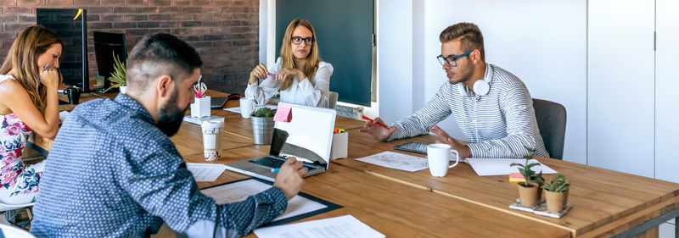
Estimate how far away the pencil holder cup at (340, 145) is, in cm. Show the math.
Opposite edges: (340, 132), (339, 159)
Actual size ≈ 10.8 cm
Apparent size = √((340 - 339)² + (159 - 132)²) = 27 px
Focal length ≈ 620 px
Distance from the camera = focal length · actual size / apparent size = 620 · 10.8 / 27 = 248.0 cm
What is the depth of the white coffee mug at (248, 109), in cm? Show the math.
Opposite edges: (247, 97), (247, 118)
Actual size ≈ 12.2 cm
Apparent size = 118 - 97 = 21 px
Distance from the camera = focal length · actual size / apparent size = 620 · 12.2 / 21 = 360.2 cm
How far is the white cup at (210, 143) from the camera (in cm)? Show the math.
Opposite edges: (212, 119), (208, 161)
Actual size ≈ 17.3 cm
Apparent size = √((212 - 208)² + (161 - 119)²) = 42 px
Distance from the camera = focal length · actual size / apparent size = 620 · 17.3 / 42 = 255.4 cm
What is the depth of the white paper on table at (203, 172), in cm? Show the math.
Opposite edges: (187, 168), (226, 169)
Actual size ≈ 15.0 cm
Apparent size = √((226 - 187)² + (169 - 168)²) = 39 px
Distance from the camera = focal length · actual size / apparent size = 620 · 15.0 / 39 = 238.5 cm
